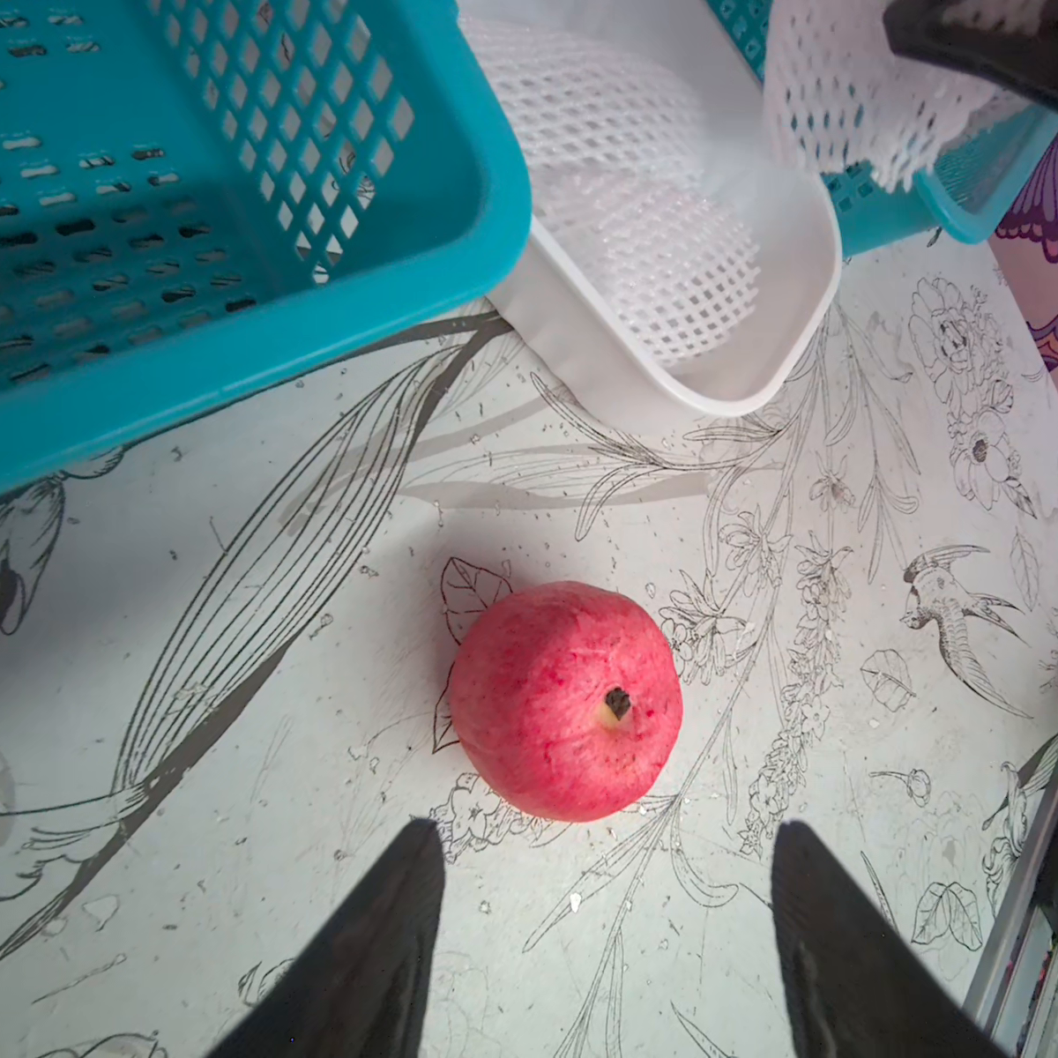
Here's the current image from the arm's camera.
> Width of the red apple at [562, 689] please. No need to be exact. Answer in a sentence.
The real width of the red apple at [562, 689] is roughly 0.07 m.
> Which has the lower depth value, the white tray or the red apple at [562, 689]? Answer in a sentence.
Of the white tray and the red apple at [562, 689], the shallower in depth is the red apple.
